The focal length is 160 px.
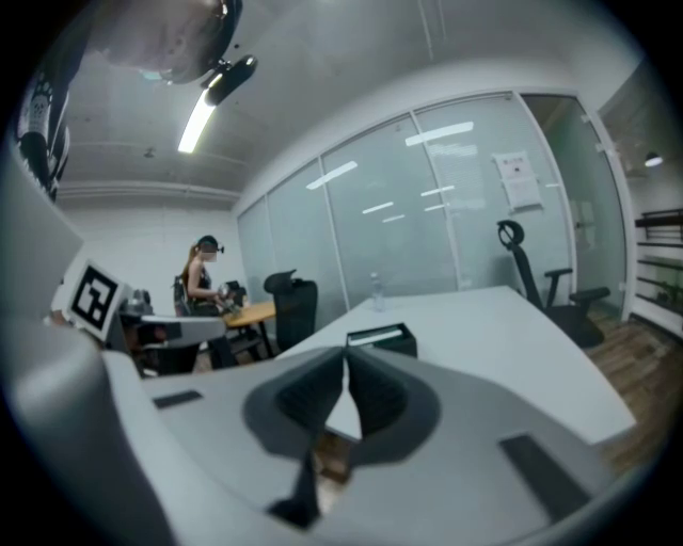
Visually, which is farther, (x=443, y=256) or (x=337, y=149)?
(x=337, y=149)

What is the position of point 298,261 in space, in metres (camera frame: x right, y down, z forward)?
(-0.605, -0.113, 2.043)

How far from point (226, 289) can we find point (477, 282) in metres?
2.17

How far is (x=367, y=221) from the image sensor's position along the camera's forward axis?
58.86 inches

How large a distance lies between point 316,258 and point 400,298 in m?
1.11

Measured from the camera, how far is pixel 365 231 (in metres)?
1.52

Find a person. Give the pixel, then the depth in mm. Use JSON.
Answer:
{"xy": [204, 280], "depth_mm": 1230}

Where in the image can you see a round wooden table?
(251, 312)

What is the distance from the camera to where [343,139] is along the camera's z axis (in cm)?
146.7

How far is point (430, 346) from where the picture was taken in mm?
472

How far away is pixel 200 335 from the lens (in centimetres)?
12.3

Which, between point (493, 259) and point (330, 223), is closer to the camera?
point (493, 259)

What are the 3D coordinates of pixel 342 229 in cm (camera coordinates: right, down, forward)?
(-2.8, -42.8, 165.2)

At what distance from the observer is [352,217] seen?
5.148 feet

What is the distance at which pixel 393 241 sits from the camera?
54.85 inches

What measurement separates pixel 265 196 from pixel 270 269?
1.17 metres

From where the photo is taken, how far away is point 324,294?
1883 mm

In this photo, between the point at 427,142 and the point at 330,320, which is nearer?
the point at 427,142

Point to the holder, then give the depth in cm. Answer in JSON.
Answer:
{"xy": [386, 344], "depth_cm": 41.1}

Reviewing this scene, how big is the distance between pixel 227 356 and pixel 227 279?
1946mm
